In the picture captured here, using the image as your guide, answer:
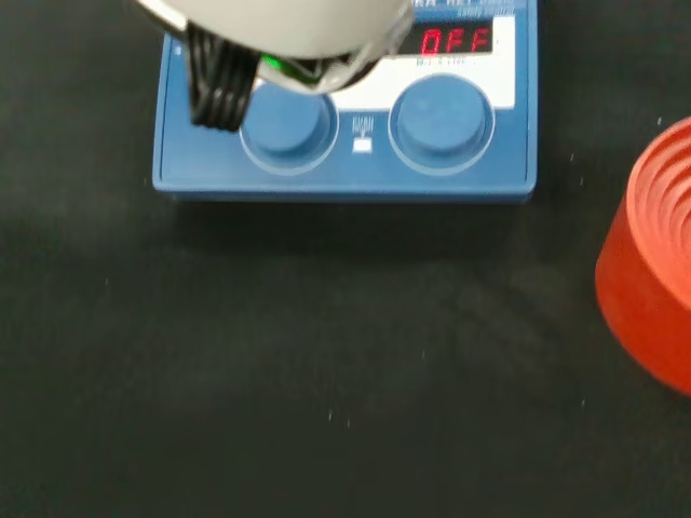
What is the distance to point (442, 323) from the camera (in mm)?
279

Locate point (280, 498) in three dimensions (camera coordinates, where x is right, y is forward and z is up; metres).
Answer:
(-0.026, 0.249, -0.089)

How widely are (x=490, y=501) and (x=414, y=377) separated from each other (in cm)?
5.4

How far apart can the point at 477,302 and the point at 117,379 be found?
15.6 cm

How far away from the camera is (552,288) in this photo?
283 mm

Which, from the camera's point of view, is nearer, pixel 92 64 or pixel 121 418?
pixel 121 418

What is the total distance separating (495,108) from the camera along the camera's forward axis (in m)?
0.28

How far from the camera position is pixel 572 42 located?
1.103ft

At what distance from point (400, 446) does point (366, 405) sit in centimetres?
2.1

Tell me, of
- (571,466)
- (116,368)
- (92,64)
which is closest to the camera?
(571,466)

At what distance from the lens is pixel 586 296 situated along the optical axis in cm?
28.0

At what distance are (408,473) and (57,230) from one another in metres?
0.20

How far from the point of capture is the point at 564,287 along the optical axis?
0.28 metres

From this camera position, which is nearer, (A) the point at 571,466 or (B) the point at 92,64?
(A) the point at 571,466

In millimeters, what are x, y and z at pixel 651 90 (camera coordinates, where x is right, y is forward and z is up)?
(145, 319, 82)

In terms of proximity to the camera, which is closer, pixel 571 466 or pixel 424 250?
pixel 571 466

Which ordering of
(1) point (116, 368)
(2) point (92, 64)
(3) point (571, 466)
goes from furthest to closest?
(2) point (92, 64) → (1) point (116, 368) → (3) point (571, 466)

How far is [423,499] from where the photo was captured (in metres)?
0.24

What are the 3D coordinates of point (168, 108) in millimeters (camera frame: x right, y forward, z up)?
(-84, 309, 71)

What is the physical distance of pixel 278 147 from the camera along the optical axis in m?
0.28

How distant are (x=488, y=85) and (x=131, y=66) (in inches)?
7.96

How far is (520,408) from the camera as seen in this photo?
10.18 inches

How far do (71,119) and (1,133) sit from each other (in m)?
0.04
